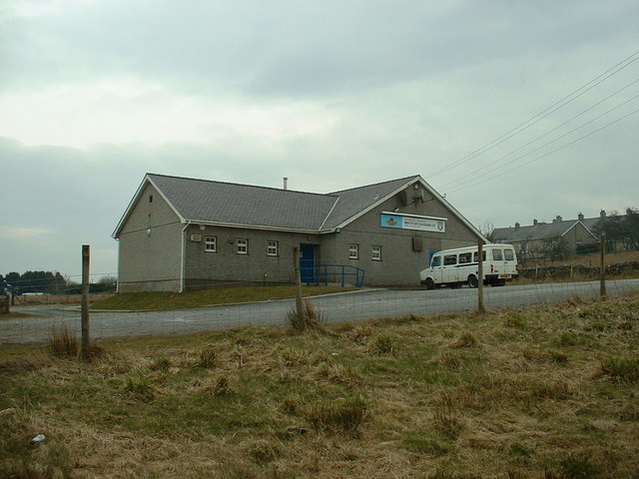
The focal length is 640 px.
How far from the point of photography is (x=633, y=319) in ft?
39.1

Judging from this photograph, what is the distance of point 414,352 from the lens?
10.1 metres

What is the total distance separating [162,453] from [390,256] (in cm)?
3033

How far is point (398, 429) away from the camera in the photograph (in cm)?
652

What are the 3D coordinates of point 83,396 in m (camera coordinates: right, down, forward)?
(-2.75, 1.83, 7.45)

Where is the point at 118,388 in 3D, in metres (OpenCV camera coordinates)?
(-2.44, 1.81, 7.76)

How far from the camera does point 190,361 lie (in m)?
9.06

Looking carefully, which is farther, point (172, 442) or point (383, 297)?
point (383, 297)

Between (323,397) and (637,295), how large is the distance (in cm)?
1055

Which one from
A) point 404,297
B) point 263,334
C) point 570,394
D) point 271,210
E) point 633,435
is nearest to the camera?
point 633,435

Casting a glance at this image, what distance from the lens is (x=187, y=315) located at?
1853 cm

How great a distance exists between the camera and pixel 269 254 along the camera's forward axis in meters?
32.8

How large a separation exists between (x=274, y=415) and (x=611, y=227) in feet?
221

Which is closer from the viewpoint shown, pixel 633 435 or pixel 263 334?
pixel 633 435

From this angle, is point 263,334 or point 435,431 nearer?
point 435,431

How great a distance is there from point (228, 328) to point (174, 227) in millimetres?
19073

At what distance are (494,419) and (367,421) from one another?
1.34 meters

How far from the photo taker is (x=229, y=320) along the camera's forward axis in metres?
15.8

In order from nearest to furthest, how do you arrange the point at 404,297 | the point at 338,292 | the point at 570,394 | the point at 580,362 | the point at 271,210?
1. the point at 570,394
2. the point at 580,362
3. the point at 404,297
4. the point at 338,292
5. the point at 271,210

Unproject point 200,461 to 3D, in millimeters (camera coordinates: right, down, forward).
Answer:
(-1042, 1940, 5582)

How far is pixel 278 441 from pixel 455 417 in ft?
6.29

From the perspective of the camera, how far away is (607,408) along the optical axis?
6.91 meters

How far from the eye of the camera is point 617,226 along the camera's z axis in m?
65.9
